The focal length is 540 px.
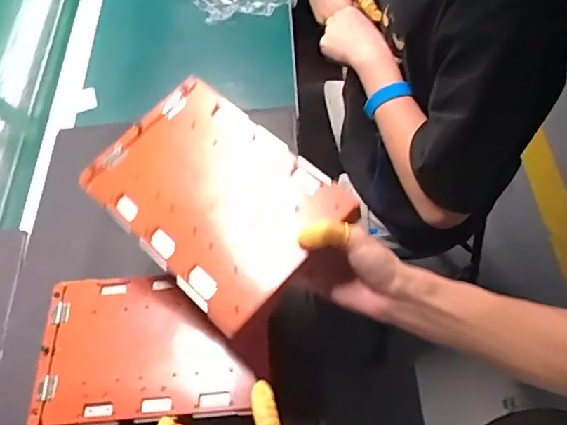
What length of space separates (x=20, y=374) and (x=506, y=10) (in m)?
0.66

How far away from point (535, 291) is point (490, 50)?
1567 mm

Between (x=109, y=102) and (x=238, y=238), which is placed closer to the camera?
(x=238, y=238)

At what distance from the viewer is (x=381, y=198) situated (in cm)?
85.8

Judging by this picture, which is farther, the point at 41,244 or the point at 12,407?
the point at 41,244

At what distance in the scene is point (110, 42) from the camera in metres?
0.93

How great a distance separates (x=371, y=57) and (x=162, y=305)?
0.40 meters

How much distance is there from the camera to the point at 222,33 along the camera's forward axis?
944mm

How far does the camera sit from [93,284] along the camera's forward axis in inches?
24.90

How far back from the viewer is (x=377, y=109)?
666 mm

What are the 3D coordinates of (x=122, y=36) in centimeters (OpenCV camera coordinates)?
(-27.9, -30.6, 94.0)

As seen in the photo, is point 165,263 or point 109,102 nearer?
point 165,263

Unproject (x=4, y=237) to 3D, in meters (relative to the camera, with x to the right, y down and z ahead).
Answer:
(-0.372, 0.033, 0.727)

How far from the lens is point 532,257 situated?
5.993 feet

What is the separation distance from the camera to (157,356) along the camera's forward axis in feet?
1.90

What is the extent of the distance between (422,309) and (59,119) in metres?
0.69

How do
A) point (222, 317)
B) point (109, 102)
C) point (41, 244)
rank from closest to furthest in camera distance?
point (222, 317), point (41, 244), point (109, 102)

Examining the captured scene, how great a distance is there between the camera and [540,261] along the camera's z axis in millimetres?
1824

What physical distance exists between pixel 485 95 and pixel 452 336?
0.24 metres

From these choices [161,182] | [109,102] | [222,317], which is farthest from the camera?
[109,102]

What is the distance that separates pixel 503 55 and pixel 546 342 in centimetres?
27.1

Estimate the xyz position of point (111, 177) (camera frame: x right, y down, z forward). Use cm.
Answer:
(-17.7, -3.6, 56.1)

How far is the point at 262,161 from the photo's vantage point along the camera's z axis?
537mm
